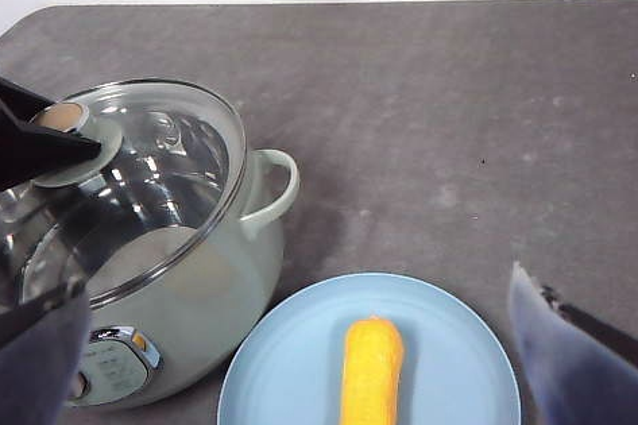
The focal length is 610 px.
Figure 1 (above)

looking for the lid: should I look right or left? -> left
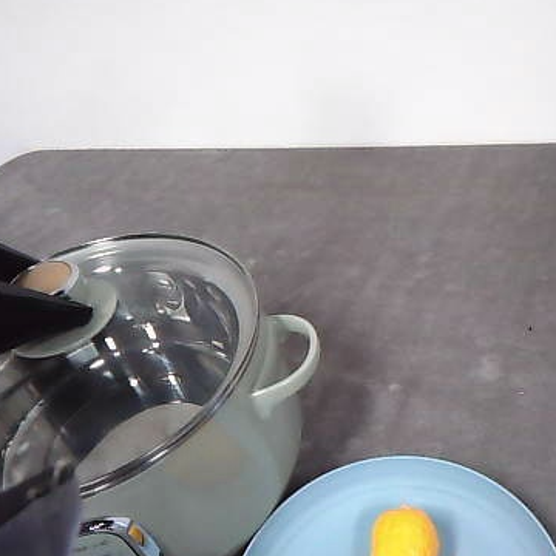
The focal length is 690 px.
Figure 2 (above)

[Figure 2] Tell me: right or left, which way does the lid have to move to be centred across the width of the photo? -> right
